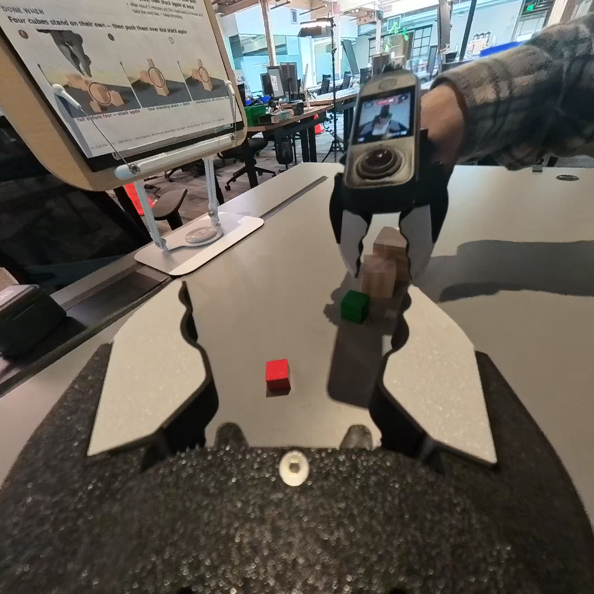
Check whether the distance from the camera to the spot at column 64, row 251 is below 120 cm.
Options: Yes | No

Yes

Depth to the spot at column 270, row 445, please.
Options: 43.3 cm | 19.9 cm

19.9 cm

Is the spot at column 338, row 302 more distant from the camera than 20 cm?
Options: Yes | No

Yes

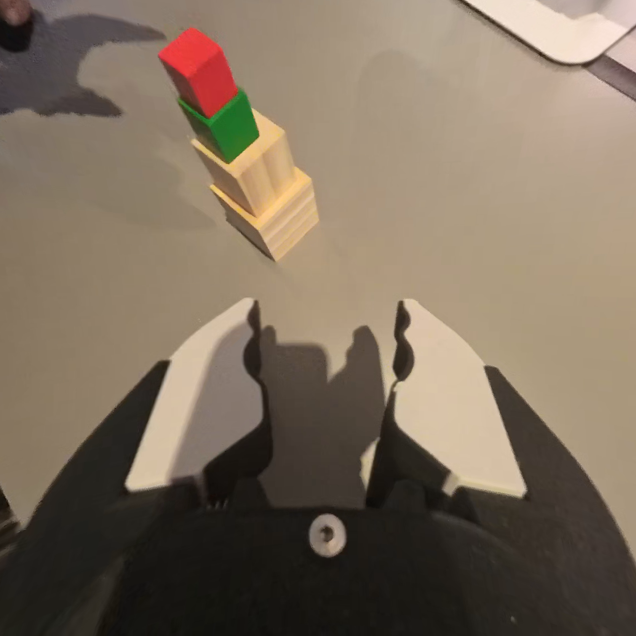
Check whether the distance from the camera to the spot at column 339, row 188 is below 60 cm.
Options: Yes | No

Yes

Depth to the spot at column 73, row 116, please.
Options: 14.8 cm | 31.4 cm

31.4 cm

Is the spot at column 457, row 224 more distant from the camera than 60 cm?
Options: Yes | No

No

